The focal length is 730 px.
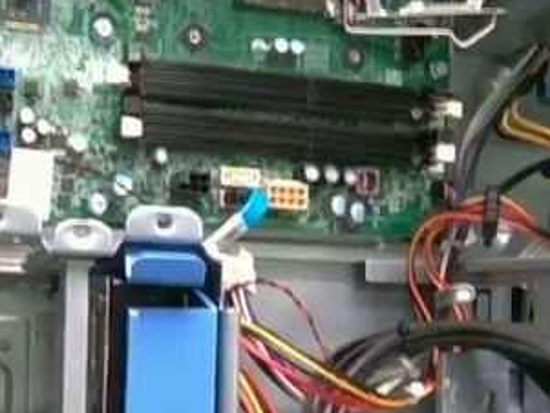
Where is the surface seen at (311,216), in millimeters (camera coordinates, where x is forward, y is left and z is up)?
(325, -15, -5)

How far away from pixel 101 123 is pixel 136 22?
0.150 feet

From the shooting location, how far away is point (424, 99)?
339mm

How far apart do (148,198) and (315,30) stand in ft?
0.356

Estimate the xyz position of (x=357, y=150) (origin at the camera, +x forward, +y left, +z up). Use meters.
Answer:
(0.329, -0.035, 0.024)

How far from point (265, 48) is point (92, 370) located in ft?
0.670

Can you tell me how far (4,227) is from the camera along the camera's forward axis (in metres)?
0.144

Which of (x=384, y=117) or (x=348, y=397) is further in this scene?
(x=384, y=117)

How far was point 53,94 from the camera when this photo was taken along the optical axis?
28.9 cm

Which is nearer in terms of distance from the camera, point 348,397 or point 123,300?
point 123,300

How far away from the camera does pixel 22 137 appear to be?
27.8 cm

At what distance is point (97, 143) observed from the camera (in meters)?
0.293

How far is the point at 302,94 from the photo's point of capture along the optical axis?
0.323 m

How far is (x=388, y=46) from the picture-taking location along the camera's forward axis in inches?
13.71

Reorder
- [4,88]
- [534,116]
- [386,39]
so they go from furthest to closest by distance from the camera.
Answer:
[534,116] → [386,39] → [4,88]

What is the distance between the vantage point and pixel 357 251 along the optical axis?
1.119 feet

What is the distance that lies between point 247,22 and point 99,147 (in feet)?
0.284

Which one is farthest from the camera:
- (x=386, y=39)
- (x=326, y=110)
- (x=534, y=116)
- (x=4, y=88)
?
(x=534, y=116)

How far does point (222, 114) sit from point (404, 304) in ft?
0.416

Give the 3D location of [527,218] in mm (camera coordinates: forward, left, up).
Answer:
(317, -105, -6)

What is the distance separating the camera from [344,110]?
32.9 cm

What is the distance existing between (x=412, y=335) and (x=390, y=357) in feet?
0.041

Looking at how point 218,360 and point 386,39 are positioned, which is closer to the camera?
point 218,360
